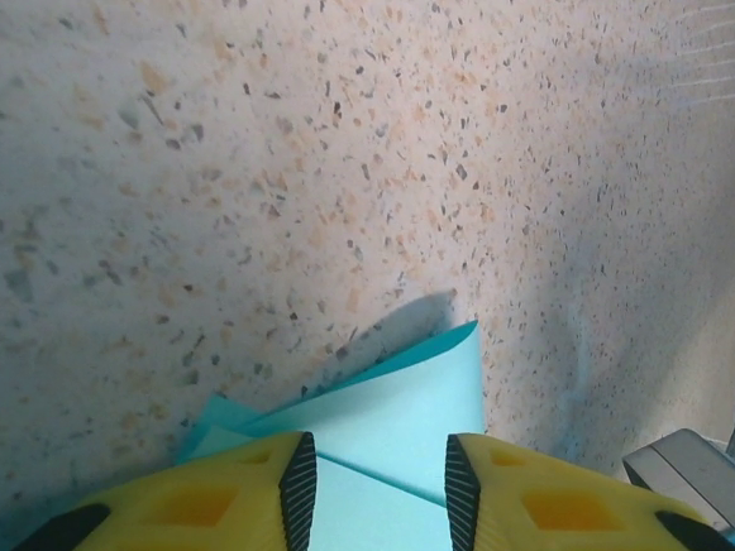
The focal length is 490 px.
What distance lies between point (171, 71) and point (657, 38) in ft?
0.819

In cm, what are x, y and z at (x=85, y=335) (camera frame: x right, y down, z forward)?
(-4.0, 0.9, 7.0)

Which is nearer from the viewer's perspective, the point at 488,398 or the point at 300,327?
the point at 300,327

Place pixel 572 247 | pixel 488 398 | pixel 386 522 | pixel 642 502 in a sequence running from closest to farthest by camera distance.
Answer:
1. pixel 642 502
2. pixel 386 522
3. pixel 488 398
4. pixel 572 247

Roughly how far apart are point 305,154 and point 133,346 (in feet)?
0.150

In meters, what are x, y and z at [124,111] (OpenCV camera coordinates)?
(-0.035, -0.024, 0.071)

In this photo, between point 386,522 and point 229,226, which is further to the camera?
point 386,522

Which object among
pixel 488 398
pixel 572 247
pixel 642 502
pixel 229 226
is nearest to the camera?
pixel 642 502

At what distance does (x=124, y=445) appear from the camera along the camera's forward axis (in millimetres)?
75

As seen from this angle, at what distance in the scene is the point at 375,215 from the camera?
0.109 meters

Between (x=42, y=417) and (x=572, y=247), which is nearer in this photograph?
(x=42, y=417)

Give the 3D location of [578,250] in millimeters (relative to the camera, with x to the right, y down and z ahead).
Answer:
(82, -10, 191)

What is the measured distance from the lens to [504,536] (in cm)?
5.7

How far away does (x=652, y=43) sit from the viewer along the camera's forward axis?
9.13 inches

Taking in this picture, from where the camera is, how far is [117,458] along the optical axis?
0.245ft

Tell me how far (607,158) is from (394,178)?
13.4cm

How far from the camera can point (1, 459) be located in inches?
2.53

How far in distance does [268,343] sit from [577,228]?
0.462 feet

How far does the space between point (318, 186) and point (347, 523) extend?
7.4 cm

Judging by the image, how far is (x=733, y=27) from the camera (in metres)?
0.358

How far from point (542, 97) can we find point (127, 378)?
5.74 inches

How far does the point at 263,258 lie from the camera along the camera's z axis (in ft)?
0.296

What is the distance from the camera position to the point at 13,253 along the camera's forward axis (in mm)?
63
